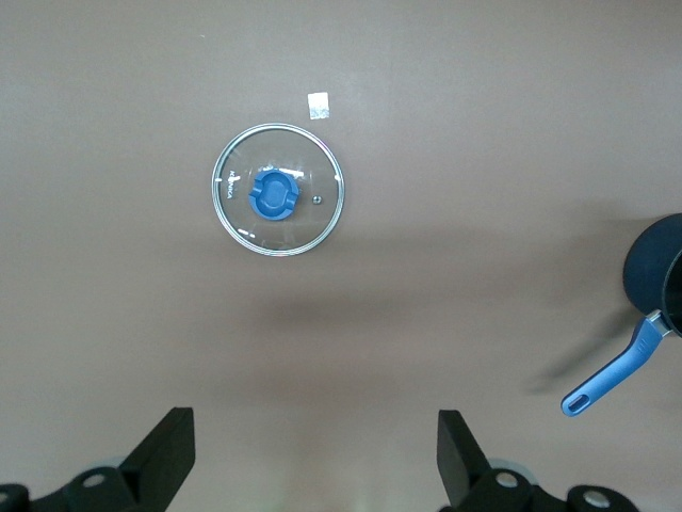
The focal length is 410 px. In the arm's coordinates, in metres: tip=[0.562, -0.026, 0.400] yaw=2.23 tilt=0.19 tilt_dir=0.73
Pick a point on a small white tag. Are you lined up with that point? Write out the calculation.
Small white tag: pixel (318, 100)
Where the gripper would land: (331, 225)
Gap right in the picture ≈ -0.013 m
Gap up in the picture ≈ 0.158 m
Picture right, in the arm's axes = (cos(yaw), sin(yaw)) = (cos(2.23), sin(2.23)) = (-0.612, 0.790)
Picture up, in the arm's axes = (-sin(yaw), cos(yaw)) = (-0.790, -0.612)
Move = gap right × picture right + gap up × picture up = -0.013 × (-0.612, 0.790) + 0.158 × (-0.790, -0.612) = (-0.117, -0.107) m
Target = tip + move = (0.562, -0.026) + (-0.117, -0.107) = (0.445, -0.133) m
Distance to move = √((-0.117)² + (-0.107)²) = 0.159 m
Lined up (within 0.02 m)? 0.159 ≥ 0.02, so no
